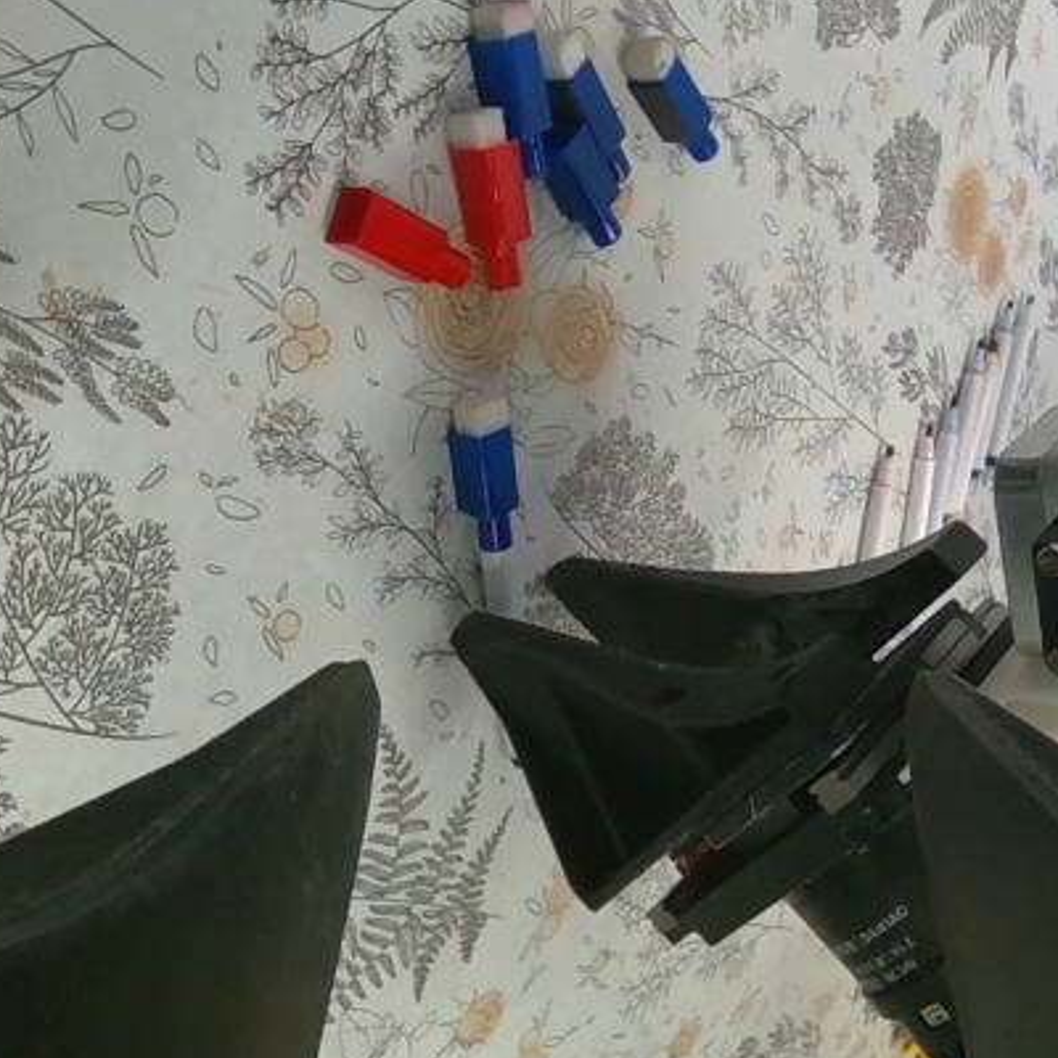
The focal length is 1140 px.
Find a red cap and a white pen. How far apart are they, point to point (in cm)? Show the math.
Red cap: pixel (382, 231), depth ~ 24.6 cm
White pen: pixel (879, 525), depth ~ 49.4 cm
Offset in the image plane ~ 16.5 cm
Depth offset = 49.4 - 24.6 = 24.8 cm
Straight-line distance = sqrt(offset in the image plane**2 + depth offset**2) = sqrt(16.5**2 + 24.8**2) = 29.8 cm
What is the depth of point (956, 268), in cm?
49.9
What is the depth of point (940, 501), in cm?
52.4
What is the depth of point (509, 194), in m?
0.27
